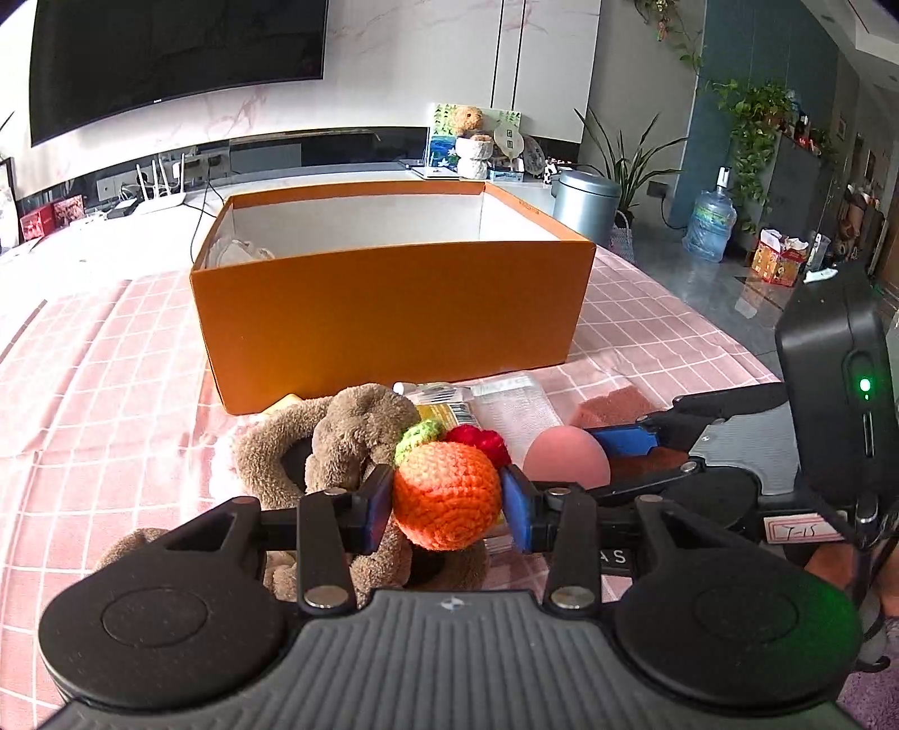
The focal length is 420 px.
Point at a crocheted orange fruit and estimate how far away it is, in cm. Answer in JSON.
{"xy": [447, 494], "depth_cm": 12.6}
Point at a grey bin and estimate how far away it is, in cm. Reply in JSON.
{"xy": [585, 205], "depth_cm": 139.1}
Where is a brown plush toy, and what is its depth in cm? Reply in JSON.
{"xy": [337, 444], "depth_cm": 15.3}
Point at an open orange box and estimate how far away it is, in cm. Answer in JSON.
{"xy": [394, 315], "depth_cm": 27.7}
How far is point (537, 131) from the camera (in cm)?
160.9
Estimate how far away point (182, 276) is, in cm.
45.3
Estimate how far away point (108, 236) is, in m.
1.016
